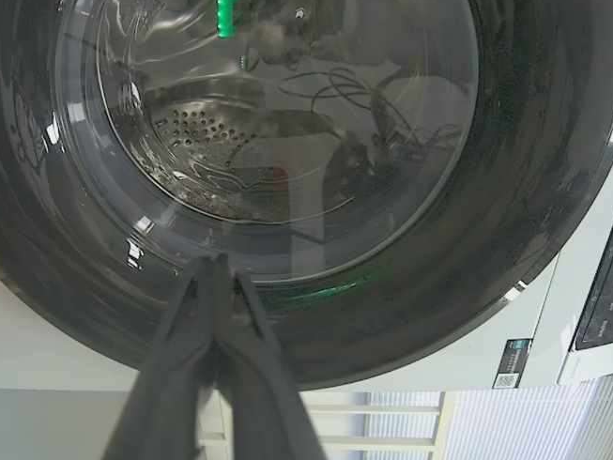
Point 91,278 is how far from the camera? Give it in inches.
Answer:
Roughly 12.8 inches.
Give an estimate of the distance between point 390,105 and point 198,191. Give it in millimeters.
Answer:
Somewhere around 153 millimeters.
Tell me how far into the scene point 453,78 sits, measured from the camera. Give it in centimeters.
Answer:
31.3 centimeters.
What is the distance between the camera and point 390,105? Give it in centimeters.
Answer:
32.4 centimeters or so.
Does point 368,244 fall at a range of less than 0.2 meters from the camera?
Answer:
Nope.
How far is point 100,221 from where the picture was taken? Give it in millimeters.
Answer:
Looks like 321 millimeters.
